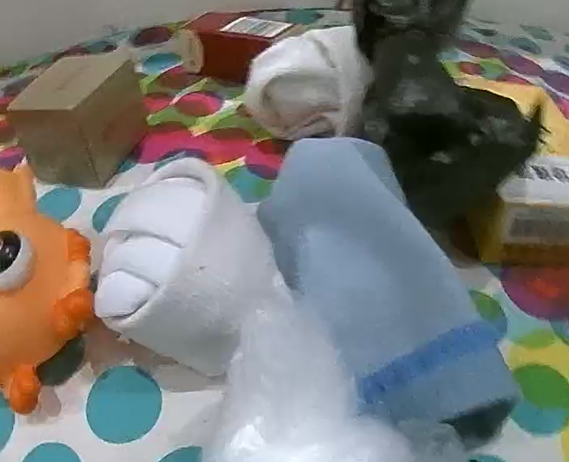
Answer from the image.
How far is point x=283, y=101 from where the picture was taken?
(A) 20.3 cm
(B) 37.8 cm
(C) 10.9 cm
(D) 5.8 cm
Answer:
A
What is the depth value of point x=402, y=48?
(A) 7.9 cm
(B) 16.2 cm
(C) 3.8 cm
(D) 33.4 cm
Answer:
B
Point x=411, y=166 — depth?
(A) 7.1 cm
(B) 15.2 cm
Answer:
B
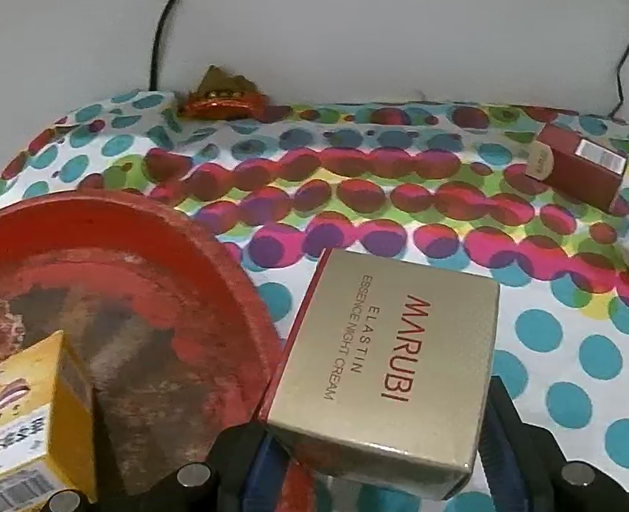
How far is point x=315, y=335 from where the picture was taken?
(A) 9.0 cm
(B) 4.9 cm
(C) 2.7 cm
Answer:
A
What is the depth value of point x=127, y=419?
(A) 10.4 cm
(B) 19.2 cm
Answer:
B
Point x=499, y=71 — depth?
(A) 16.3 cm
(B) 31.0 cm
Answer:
B
